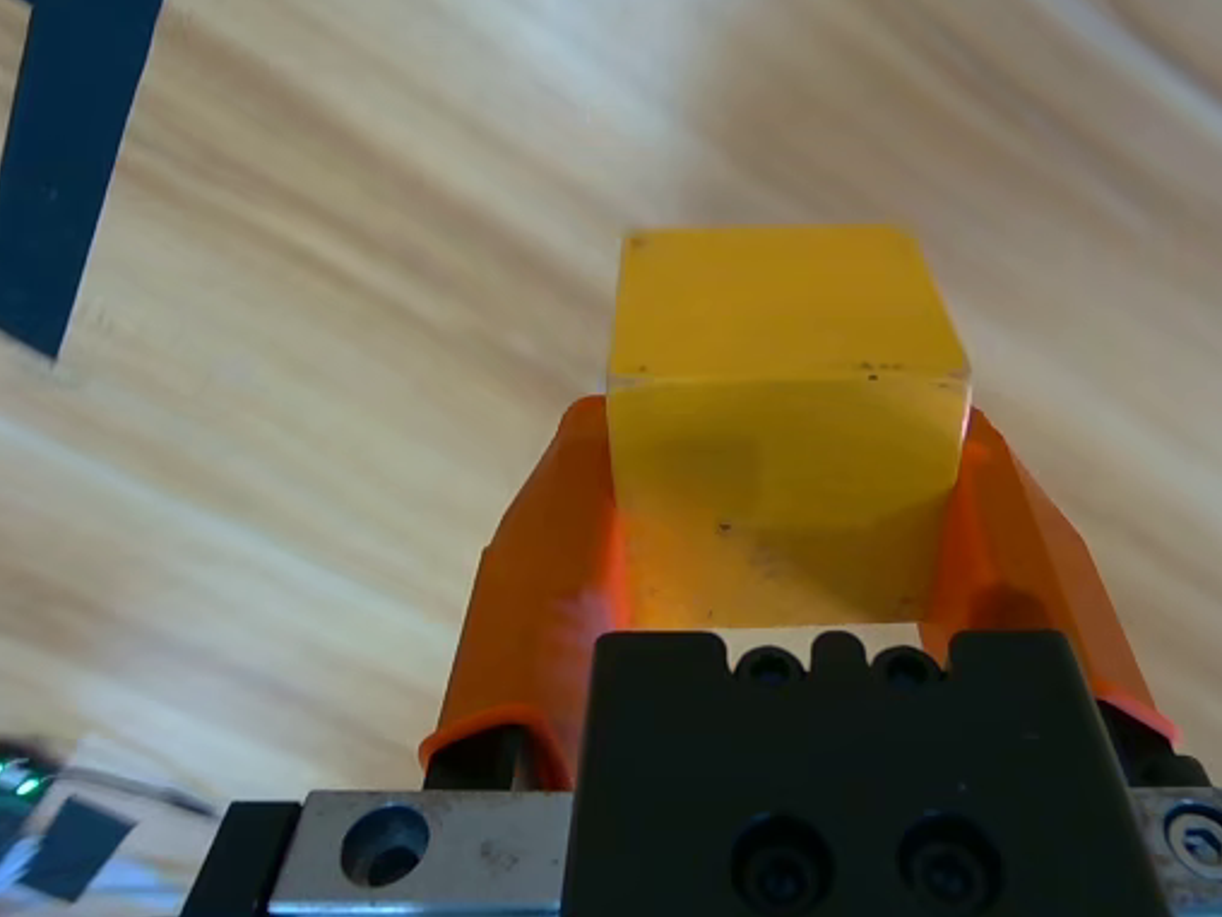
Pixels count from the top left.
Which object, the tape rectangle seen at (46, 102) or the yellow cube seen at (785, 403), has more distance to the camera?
the tape rectangle

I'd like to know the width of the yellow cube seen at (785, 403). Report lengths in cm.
4.3 centimetres

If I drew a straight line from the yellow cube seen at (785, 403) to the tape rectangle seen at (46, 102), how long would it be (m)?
0.162 metres

